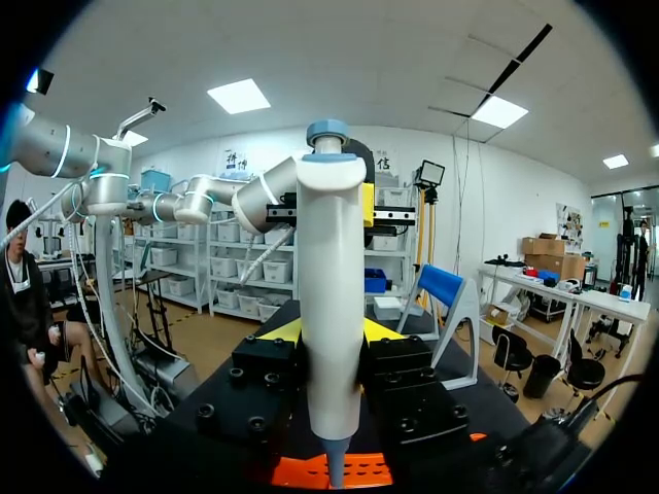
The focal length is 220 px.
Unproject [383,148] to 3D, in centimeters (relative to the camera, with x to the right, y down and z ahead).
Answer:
(66.3, -122.6, 266.9)

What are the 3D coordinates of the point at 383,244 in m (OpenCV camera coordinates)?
(0.493, 0.039, 2.122)

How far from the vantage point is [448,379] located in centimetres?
40.5

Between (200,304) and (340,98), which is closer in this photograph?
(340,98)

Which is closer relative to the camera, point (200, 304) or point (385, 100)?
point (385, 100)

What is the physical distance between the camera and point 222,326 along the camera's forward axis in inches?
83.59

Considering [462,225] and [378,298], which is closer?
[378,298]

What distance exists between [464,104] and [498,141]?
1.17 m

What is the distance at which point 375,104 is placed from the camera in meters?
2.16

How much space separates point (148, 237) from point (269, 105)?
2.68 meters

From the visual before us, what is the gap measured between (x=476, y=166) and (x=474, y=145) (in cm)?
34.3

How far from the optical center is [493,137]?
2.28m

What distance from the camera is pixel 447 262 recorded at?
261.7cm

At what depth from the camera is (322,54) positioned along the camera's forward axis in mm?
1352

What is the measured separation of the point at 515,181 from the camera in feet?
8.16

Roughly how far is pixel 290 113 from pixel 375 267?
2263 millimetres

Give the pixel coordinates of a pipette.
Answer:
(332,257)

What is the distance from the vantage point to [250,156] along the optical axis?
283.4cm
